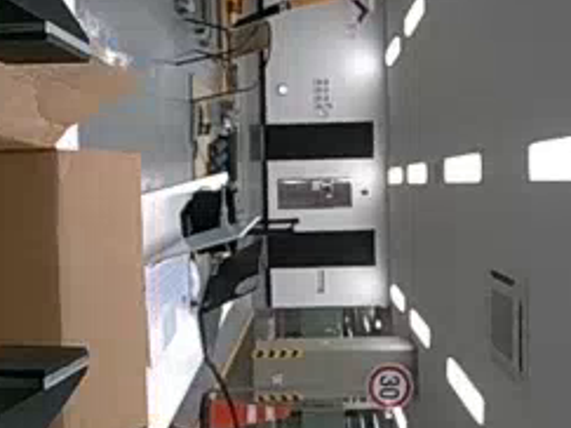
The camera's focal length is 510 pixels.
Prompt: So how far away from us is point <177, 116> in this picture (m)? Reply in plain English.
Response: Approximately 4.18 metres.

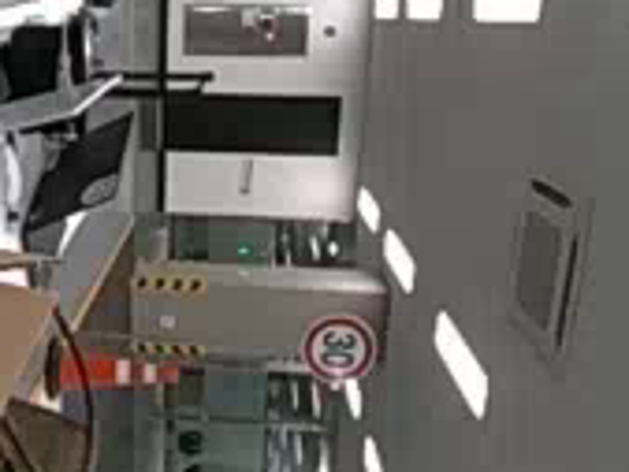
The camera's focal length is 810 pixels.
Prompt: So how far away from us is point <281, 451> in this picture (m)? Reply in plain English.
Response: Approximately 12.21 metres.

